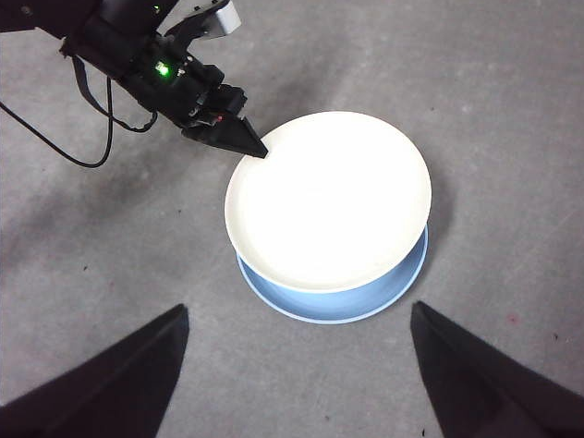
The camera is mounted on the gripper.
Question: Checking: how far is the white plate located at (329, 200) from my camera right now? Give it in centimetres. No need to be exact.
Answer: 43 cm

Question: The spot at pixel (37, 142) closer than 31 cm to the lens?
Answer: No

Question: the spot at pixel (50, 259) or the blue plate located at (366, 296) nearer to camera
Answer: The blue plate located at (366, 296)

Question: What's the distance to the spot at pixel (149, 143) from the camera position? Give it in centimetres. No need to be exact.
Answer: 56 cm

